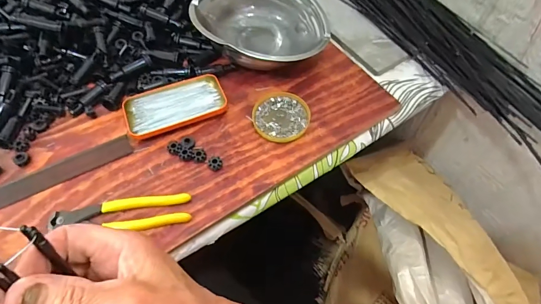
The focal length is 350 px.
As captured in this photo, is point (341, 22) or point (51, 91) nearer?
point (51, 91)

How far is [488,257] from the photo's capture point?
0.612 meters

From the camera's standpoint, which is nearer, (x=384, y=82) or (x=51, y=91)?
(x=51, y=91)

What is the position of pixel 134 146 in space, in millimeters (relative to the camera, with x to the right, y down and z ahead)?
(-193, -8, 490)

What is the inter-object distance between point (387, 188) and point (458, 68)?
10.29 inches

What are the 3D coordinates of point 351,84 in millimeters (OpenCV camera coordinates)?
(132, -110, 564)

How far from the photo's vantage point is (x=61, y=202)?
45.1 cm

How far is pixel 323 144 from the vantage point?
49.4 cm

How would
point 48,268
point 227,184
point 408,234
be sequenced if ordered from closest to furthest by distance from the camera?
point 48,268, point 227,184, point 408,234

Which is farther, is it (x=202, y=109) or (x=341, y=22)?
(x=341, y=22)

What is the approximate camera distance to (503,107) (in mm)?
521

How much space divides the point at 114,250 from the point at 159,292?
4.3 centimetres

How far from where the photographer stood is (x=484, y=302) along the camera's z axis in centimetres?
53.3

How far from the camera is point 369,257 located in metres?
0.918

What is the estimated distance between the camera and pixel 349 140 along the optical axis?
20.21 inches

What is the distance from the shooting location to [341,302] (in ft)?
3.162

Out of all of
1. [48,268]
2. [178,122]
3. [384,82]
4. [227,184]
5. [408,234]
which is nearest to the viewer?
[48,268]

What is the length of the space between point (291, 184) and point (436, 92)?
11.98 inches

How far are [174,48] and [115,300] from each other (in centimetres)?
47.1

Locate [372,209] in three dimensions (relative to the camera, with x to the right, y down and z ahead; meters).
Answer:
(0.232, 0.129, 0.783)

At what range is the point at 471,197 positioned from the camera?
828 millimetres

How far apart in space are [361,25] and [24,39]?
21.89 inches

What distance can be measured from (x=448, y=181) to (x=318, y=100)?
51.7cm
